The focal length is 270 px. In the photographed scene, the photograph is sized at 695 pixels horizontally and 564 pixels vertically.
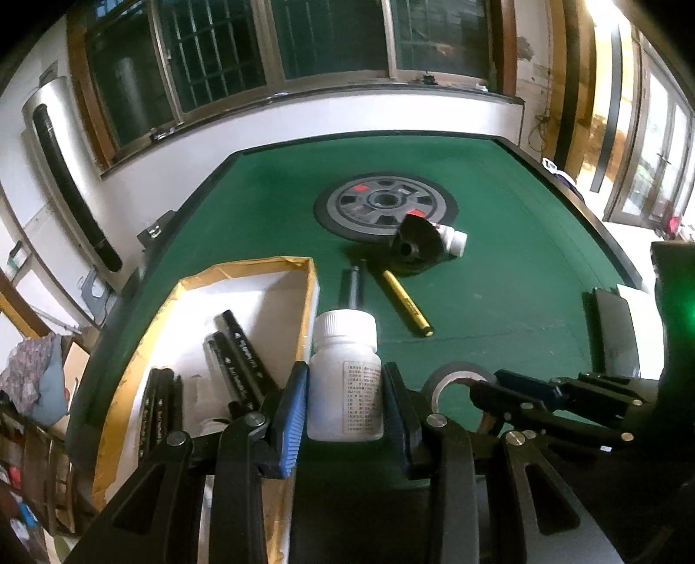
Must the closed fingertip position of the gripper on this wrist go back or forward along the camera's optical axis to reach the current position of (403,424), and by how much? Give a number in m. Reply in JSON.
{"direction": "back", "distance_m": 0.054}

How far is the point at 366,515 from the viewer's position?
0.149 metres

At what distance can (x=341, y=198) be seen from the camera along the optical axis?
17.06 inches

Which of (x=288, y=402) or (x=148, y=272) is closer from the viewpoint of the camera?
(x=288, y=402)

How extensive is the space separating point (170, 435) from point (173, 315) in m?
0.269

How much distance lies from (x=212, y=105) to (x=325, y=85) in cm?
68.5

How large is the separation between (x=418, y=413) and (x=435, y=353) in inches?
6.38

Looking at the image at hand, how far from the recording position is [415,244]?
0.282 metres

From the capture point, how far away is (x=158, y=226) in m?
1.069

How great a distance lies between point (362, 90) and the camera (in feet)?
3.444

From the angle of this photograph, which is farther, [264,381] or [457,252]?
[457,252]

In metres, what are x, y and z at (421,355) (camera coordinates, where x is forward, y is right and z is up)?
(0.236, 0.072, -0.052)

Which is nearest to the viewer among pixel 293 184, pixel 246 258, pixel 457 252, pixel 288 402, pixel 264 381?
pixel 288 402

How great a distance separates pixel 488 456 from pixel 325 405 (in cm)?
6.5

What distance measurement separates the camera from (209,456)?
64 mm

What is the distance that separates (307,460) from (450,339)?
16.9 centimetres

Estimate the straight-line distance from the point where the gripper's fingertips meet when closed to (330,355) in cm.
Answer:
2.2

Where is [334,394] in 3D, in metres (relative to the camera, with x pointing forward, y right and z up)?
(0.103, -0.003, -0.039)

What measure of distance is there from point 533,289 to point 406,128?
129.3 cm

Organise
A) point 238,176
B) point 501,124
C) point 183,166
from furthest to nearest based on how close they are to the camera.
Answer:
1. point 183,166
2. point 501,124
3. point 238,176

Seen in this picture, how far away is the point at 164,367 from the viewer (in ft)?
0.795

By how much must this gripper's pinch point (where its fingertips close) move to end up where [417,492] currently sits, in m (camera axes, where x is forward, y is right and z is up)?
(0.025, 0.056, -0.111)

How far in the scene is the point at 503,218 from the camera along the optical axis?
361 mm

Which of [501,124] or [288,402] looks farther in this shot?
[501,124]

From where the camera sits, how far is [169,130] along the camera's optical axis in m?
1.135

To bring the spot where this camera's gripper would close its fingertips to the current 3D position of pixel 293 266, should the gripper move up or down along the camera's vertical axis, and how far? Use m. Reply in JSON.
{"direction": "up", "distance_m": 0.070}

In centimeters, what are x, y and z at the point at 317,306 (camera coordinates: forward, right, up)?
(28.6, -2.7, -0.9)
